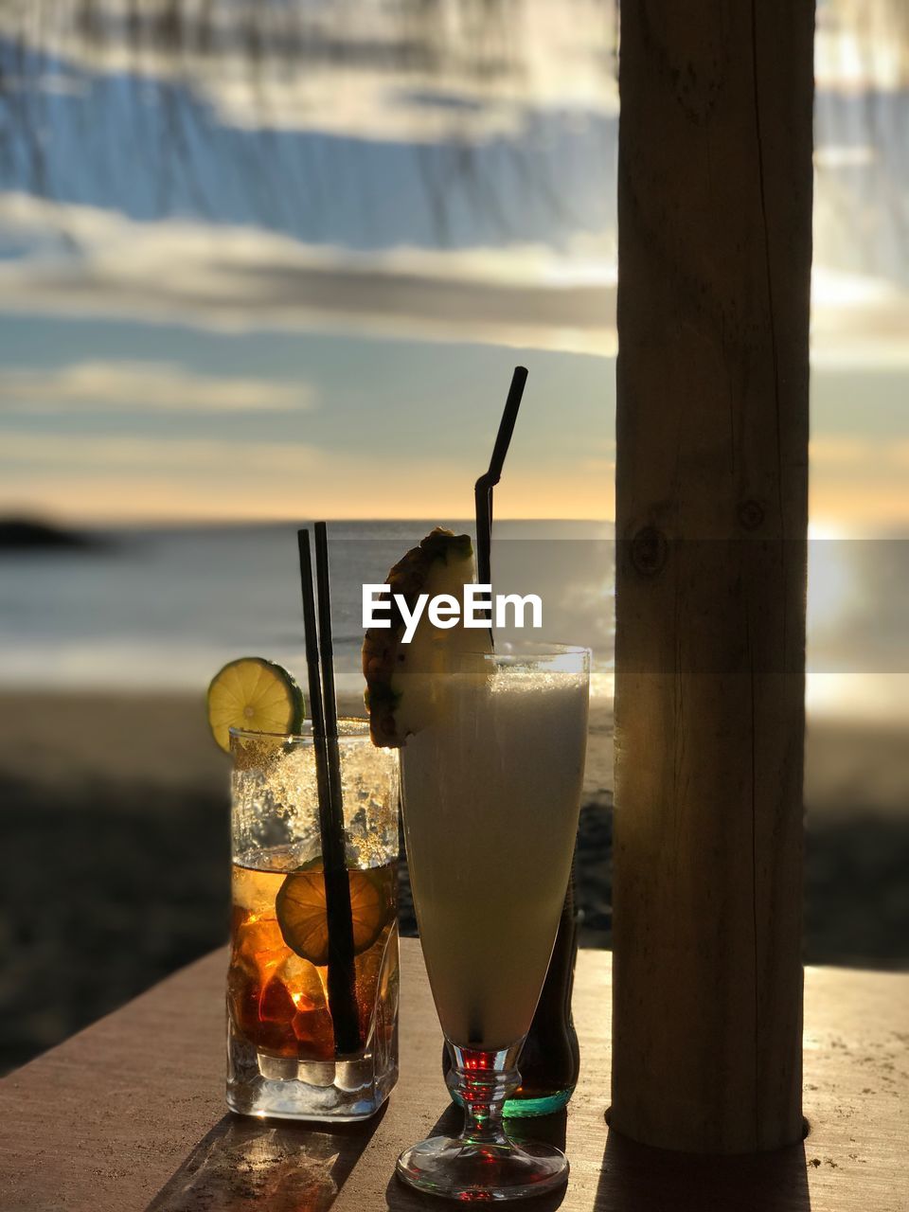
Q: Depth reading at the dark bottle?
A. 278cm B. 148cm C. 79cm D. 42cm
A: C.
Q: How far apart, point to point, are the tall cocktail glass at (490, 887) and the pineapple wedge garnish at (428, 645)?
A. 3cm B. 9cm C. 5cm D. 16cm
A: B.
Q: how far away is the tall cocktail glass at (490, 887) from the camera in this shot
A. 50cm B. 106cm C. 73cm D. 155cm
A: C.
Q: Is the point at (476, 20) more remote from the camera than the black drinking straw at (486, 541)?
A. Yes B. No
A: A.
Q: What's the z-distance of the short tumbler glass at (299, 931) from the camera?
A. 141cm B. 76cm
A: B.
